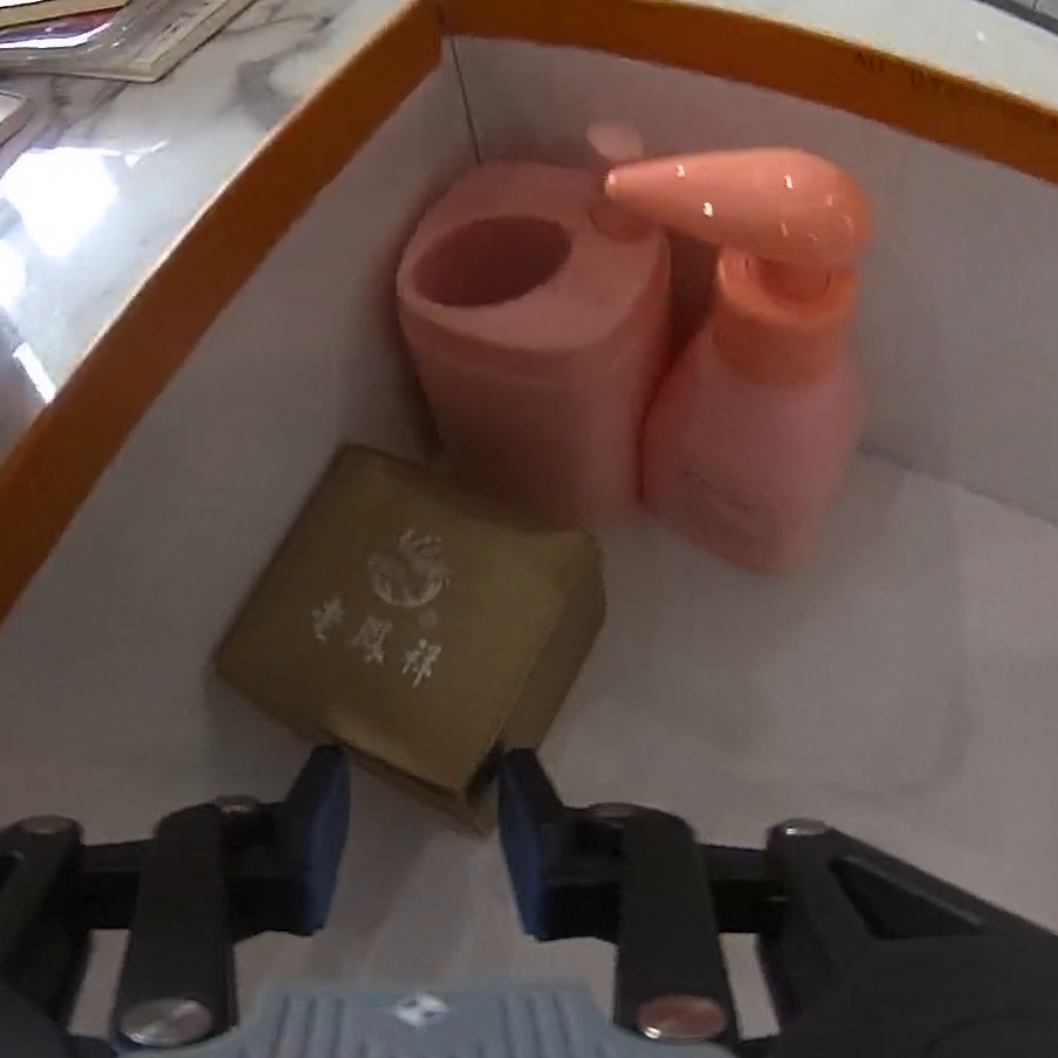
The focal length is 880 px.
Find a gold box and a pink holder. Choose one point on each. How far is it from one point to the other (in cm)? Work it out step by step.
Gold box: at (412, 619), depth ≈ 16.3 cm
Pink holder: at (528, 335), depth ≈ 15.9 cm
Difference across the image ≈ 5.7 cm
Depth difference = 16.3 - 15.9 = 0.4 cm
Straight-line distance = sqrt(difference across the image^2 + depth difference^2) = sqrt(5.7^2 + 0.4^2) = 5.7 cm
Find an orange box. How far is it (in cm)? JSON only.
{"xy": [907, 78], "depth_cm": 11.9}
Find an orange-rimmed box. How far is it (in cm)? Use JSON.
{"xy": [265, 165], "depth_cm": 13.1}
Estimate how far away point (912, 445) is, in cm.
19.4
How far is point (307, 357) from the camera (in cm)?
16.1
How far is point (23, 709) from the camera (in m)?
0.126
